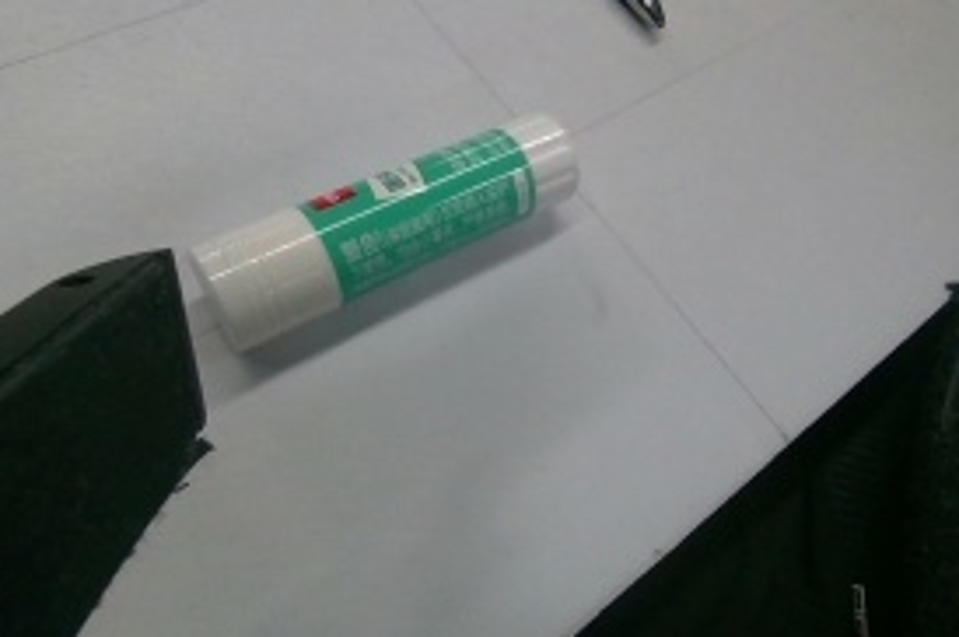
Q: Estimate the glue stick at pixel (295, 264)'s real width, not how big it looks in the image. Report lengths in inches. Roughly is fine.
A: 1 in
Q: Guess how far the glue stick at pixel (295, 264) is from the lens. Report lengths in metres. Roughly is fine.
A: 0.17 m
